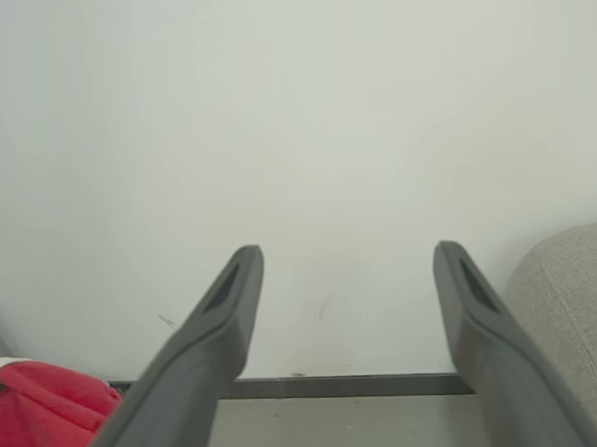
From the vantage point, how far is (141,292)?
0.676m

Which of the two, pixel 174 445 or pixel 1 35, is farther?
pixel 1 35

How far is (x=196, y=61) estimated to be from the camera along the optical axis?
49.1cm

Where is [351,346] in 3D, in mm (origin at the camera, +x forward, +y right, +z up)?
(651, 81, -188)

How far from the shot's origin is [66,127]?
564 millimetres

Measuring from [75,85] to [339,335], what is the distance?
48.0 cm

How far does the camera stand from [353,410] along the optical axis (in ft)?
2.227

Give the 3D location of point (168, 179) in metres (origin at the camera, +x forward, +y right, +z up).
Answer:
(0.571, -0.165, 0.055)

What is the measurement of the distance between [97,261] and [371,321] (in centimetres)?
41.7

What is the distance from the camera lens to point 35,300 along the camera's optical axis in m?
0.726

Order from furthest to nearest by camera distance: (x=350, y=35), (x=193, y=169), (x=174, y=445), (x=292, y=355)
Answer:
(x=292, y=355), (x=193, y=169), (x=350, y=35), (x=174, y=445)

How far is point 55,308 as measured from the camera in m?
0.727

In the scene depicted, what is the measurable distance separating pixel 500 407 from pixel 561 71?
457 millimetres

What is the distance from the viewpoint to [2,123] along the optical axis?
0.579m

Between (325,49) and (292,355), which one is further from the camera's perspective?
(292,355)

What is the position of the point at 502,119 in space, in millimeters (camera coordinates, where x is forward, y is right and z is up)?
(451, 216, 110)

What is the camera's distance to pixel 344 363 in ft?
2.201

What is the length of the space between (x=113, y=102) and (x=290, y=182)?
23.1 centimetres

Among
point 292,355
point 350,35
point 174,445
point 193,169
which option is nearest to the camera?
point 174,445

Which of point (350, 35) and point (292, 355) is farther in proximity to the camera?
point (292, 355)

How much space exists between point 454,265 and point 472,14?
0.406m

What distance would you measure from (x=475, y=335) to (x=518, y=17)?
0.433 metres

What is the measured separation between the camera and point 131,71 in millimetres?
512
